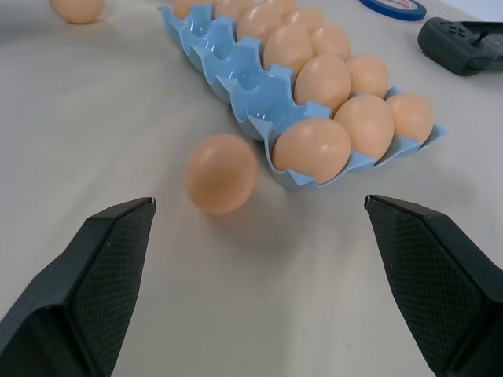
Give me the range from the camera to the corner egg seen at (221, 172). (in millimetres) Answer: 160 millimeters
How wide should I open the fingers to get around the corner egg seen at (221, 172)? (in millimetres) Answer: 39 millimeters
